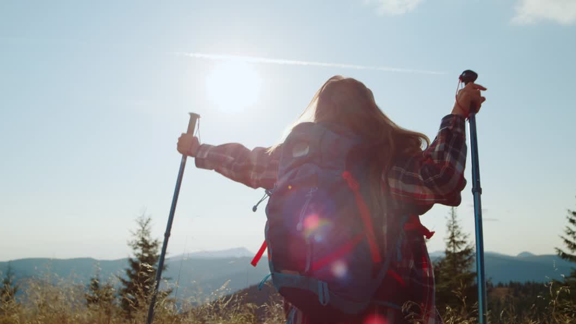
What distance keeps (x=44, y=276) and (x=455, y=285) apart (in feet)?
77.4

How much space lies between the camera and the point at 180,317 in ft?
12.7

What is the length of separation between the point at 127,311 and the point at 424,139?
4137 mm

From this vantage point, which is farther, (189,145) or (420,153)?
(189,145)

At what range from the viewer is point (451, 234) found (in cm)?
2950

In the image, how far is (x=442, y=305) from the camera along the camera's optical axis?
60.8 feet

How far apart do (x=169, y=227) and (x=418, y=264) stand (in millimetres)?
2746

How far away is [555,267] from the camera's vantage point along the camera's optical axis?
4012 mm

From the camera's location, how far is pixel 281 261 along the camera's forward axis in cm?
183

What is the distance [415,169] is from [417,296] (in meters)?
0.60

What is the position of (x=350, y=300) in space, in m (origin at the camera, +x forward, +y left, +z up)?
(1.68, -0.26, -0.58)

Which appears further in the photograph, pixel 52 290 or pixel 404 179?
pixel 52 290

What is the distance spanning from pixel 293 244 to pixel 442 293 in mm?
28827

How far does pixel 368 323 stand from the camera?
68.1 inches

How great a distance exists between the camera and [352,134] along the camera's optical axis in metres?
1.93

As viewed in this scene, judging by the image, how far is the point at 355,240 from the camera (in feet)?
5.63

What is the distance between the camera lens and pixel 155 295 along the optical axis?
3.38 metres

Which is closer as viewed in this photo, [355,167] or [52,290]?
[355,167]

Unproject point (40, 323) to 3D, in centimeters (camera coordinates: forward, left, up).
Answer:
(354, 226, -148)

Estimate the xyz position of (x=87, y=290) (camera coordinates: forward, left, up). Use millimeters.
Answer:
(4572, 2356, -1509)

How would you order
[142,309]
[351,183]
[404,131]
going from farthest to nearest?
[142,309]
[404,131]
[351,183]

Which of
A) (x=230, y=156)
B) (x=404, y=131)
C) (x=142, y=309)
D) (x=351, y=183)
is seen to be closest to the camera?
(x=351, y=183)

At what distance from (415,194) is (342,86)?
2.34ft
